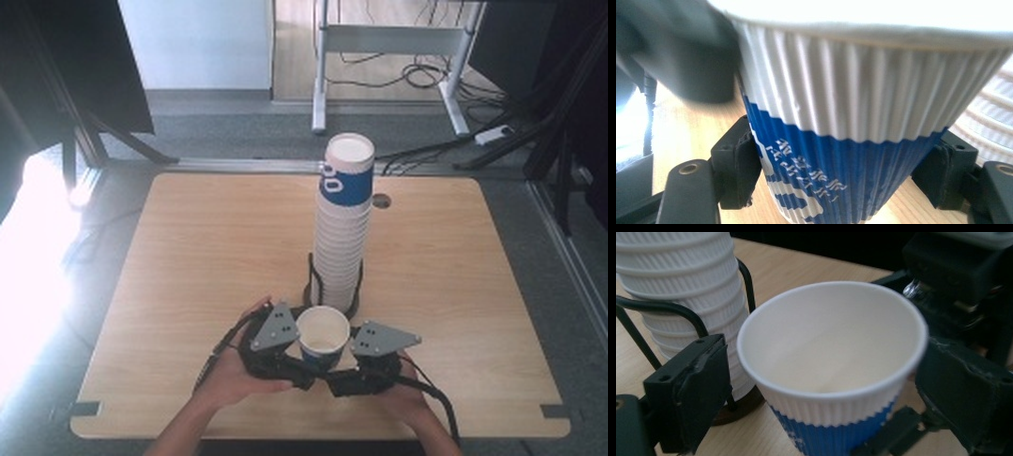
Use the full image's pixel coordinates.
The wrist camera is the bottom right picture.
**Estimate the camera's range to the cup seen at (833, 366). Answer in millimeters. Roughly is fine.**
~138 mm

**Which sits in front relative to the camera, the point at (655, 291) or the point at (955, 427)?**
the point at (955, 427)

**Compute the depth of the point at (941, 432) in camera coordinates. Answer in millimeters. Roughly is fine.**
~223 mm

